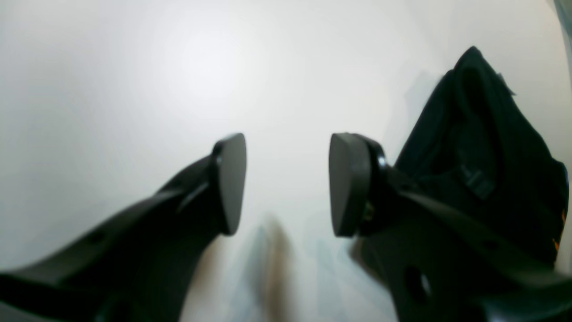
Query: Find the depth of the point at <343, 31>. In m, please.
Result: About 0.230m.
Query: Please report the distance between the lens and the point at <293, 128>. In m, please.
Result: About 0.199m.
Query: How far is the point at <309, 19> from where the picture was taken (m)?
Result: About 0.218m.
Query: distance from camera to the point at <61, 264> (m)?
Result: About 0.048m.
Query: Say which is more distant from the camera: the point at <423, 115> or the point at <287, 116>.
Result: The point at <423, 115>.
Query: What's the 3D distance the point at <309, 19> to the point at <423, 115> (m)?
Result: About 0.142m.
